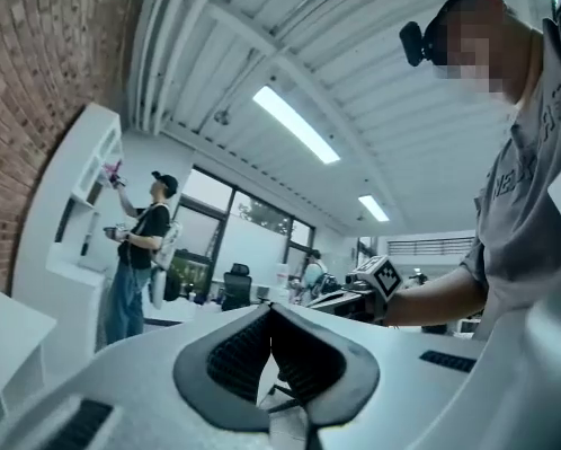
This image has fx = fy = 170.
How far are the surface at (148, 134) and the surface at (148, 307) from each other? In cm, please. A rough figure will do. 256 centimeters
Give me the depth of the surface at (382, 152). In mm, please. 2144 millimeters
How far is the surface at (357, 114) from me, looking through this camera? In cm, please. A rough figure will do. 168 centimeters
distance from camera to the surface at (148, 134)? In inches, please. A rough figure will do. 77 inches
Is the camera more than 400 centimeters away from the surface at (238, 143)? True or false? False
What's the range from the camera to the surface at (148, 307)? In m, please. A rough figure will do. 1.86 meters
